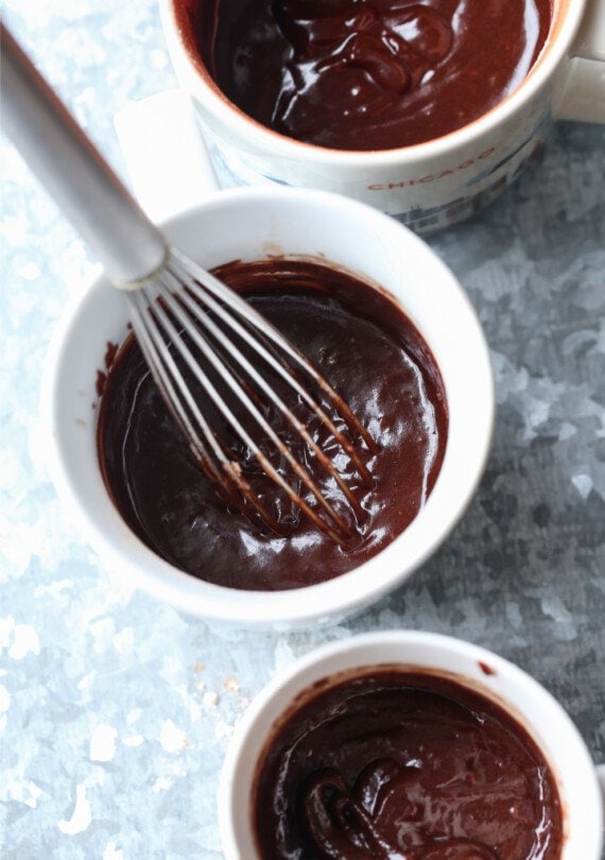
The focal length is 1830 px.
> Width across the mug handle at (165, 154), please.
Approximately 1.9 centimetres.
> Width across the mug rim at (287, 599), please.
Approximately 9.3 centimetres.
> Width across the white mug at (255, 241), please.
Approximately 9.6 centimetres.
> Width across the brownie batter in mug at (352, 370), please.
Approximately 7.9 centimetres.
